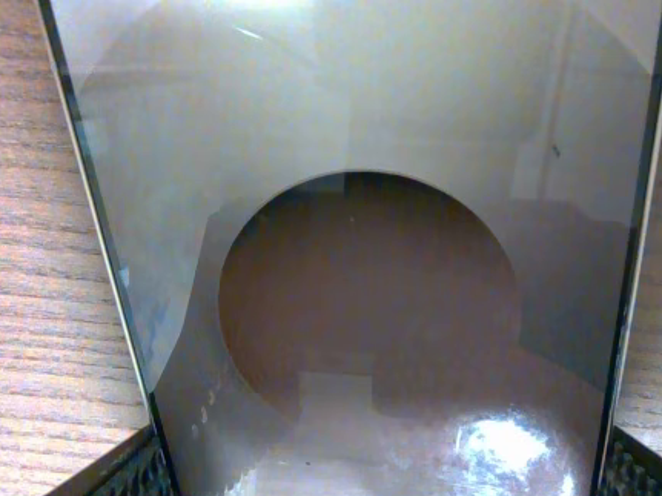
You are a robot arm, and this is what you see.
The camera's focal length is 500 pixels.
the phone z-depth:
2.7 in
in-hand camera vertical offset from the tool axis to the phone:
2.2 in up
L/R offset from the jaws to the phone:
0.1 in left
